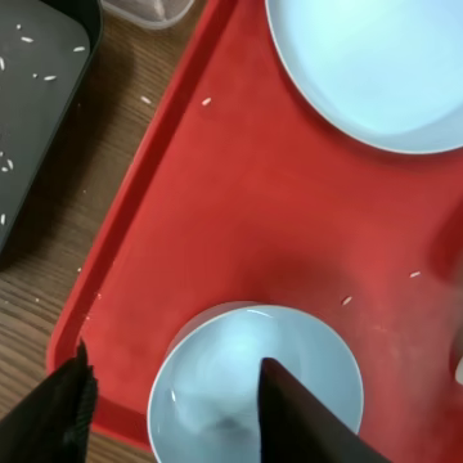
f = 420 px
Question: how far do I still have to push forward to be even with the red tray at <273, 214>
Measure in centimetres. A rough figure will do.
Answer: 17 centimetres

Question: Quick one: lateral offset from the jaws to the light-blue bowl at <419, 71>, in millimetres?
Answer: 149 millimetres right

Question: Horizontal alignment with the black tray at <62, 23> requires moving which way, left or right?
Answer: left

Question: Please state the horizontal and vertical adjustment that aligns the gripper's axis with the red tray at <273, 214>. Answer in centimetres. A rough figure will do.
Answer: 6 centimetres right; 3 centimetres down

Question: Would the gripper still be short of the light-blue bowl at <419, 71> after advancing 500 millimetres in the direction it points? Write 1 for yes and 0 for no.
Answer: 0

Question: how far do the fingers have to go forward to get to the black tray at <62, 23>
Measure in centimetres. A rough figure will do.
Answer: 19 centimetres

